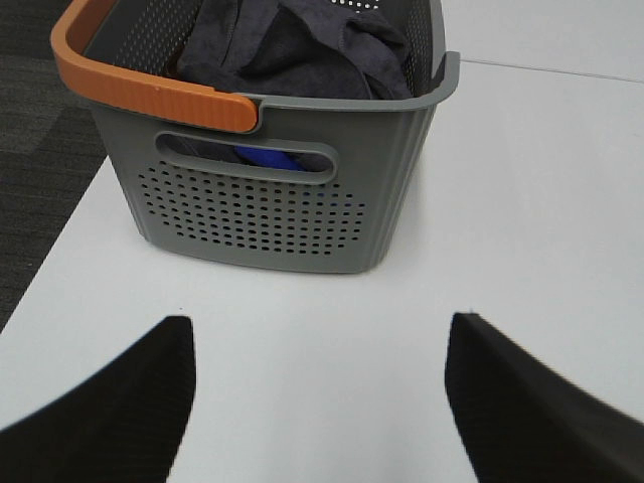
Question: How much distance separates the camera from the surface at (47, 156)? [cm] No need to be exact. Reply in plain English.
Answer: 153cm, roughly.

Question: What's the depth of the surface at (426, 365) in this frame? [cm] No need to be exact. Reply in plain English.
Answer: 39cm or so.

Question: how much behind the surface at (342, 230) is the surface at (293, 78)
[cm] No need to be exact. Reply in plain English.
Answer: Estimated 10cm.

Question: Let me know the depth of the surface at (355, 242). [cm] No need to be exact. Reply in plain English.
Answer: Around 40cm.

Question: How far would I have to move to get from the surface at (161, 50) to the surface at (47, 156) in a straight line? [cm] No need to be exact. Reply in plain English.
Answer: Close to 124cm.

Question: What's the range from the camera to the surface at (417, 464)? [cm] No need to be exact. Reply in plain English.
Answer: 34cm, roughly.

